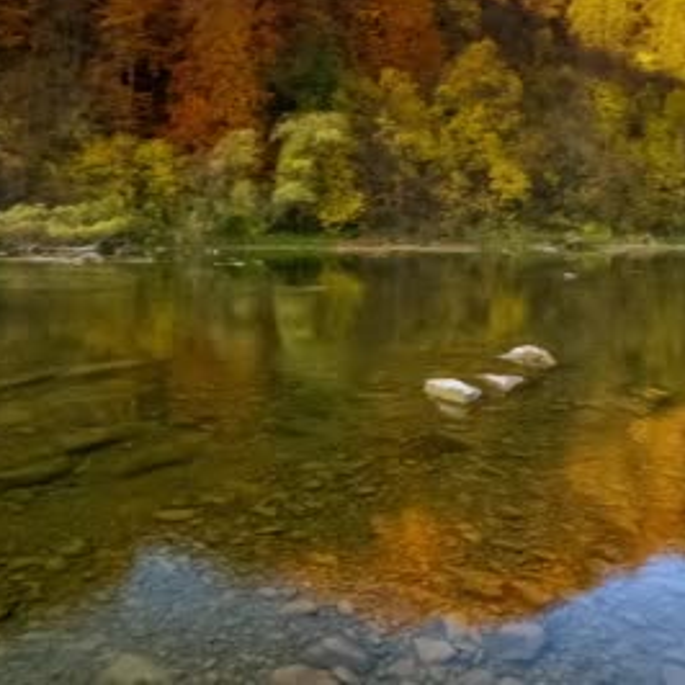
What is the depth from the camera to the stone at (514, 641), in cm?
479.3
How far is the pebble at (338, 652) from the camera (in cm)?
457.0
